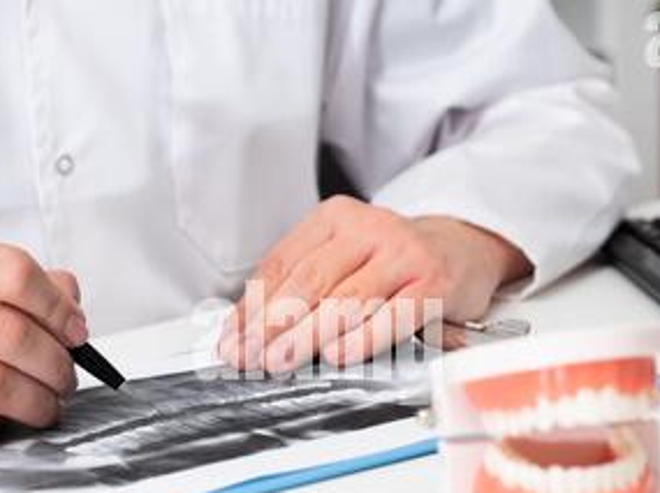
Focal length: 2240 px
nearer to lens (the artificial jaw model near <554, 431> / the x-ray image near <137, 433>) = The artificial jaw model
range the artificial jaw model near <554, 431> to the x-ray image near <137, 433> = 18.9 centimetres
